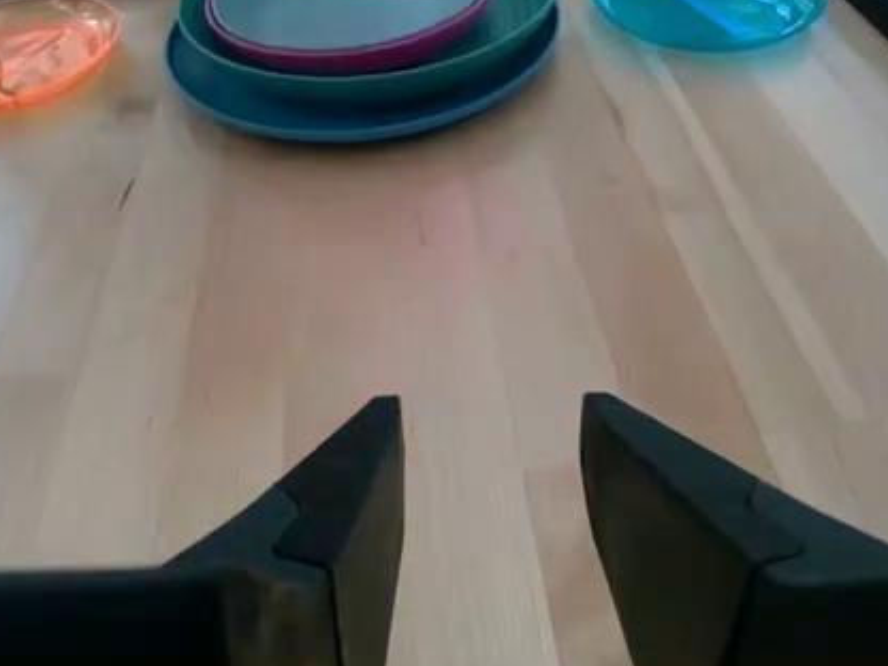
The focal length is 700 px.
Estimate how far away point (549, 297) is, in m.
0.33
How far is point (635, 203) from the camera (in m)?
0.36
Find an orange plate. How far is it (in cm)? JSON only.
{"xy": [13, 52], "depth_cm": 50.6}
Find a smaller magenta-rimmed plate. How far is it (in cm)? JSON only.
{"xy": [306, 26], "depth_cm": 44.7}
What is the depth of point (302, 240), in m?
0.36
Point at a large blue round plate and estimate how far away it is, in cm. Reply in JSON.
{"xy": [270, 118], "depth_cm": 40.6}
